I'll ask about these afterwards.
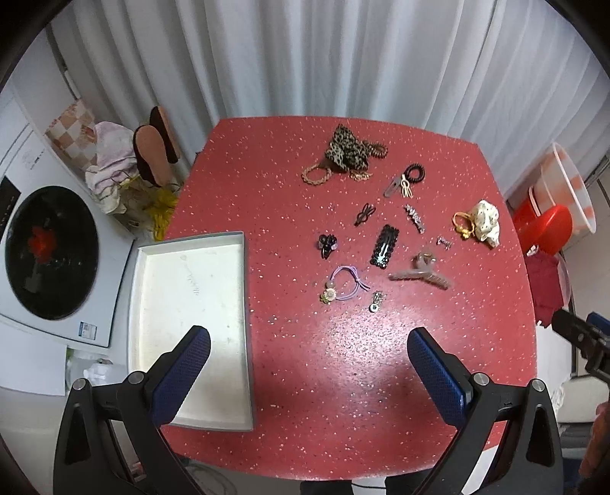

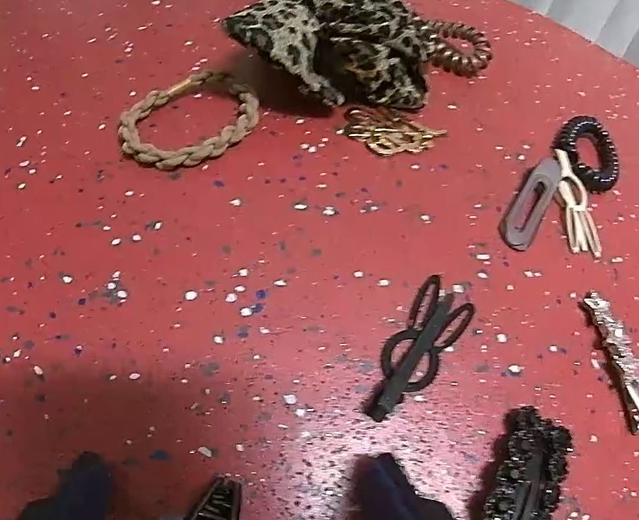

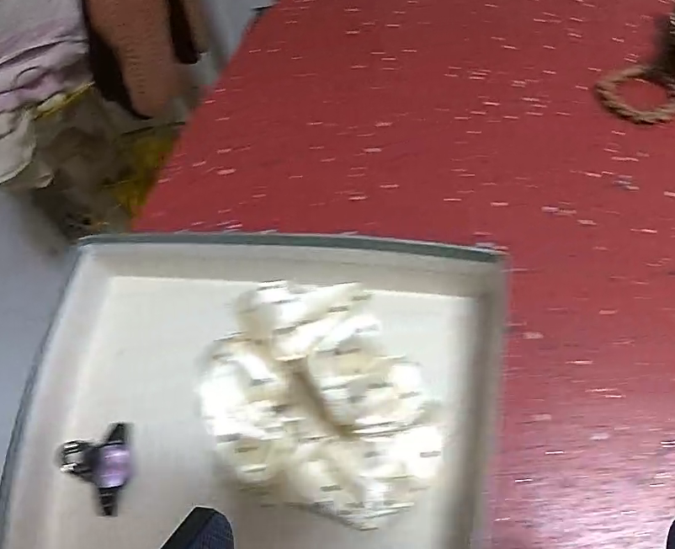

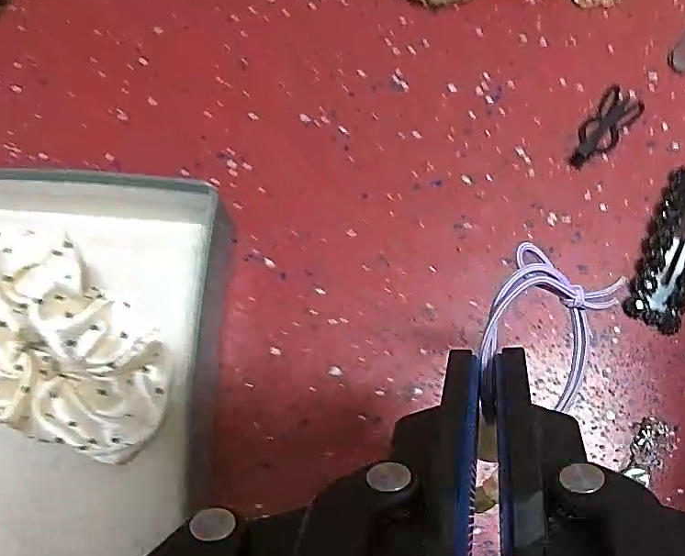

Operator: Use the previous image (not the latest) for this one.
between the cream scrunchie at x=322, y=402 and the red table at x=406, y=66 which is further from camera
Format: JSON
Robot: {"estimate": "red table"}
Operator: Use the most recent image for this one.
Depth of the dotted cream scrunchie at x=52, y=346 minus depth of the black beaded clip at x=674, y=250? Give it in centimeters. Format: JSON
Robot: {"estimate_cm": -2.9}
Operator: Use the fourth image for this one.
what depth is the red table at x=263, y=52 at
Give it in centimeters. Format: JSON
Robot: {"estimate_cm": 27.2}
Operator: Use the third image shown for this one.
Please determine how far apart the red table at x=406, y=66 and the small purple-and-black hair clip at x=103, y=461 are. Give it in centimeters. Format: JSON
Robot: {"estimate_cm": 28.4}
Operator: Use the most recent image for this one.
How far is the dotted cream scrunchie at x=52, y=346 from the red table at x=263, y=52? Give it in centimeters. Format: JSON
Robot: {"estimate_cm": 17.4}
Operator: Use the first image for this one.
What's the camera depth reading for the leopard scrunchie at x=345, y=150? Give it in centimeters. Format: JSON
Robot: {"estimate_cm": 43.0}
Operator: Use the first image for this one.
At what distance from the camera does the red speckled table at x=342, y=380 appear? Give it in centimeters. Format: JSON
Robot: {"estimate_cm": 29.9}
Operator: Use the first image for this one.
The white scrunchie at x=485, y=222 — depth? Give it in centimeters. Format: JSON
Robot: {"estimate_cm": 34.8}
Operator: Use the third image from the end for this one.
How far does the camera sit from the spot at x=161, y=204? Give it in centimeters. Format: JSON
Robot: {"estimate_cm": 15.3}
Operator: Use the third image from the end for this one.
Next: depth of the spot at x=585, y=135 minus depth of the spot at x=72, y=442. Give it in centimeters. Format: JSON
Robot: {"estimate_cm": 11.9}
